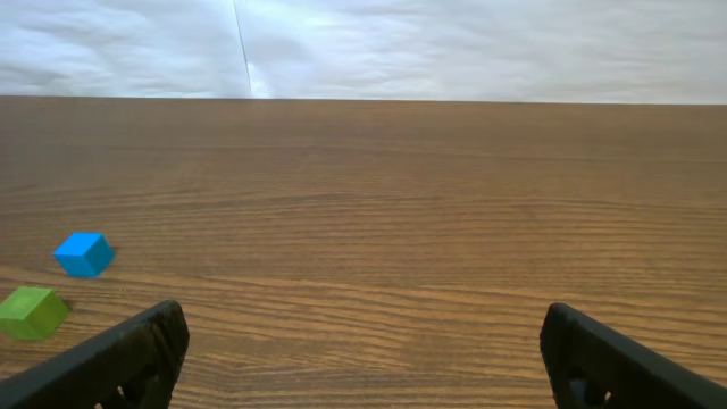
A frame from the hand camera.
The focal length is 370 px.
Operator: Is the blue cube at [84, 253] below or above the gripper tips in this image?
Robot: Above.
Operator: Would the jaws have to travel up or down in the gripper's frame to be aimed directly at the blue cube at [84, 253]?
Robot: Down.
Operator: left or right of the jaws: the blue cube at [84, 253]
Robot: Left.
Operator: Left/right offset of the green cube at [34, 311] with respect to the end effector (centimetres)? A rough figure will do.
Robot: 23 centimetres left.
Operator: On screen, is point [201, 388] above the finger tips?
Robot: No.
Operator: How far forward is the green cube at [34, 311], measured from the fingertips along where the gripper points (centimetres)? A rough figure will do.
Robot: 11 centimetres.
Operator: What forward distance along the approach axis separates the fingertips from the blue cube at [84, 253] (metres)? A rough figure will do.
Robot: 0.17 metres.
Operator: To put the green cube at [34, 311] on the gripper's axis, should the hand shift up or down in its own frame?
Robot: Down.
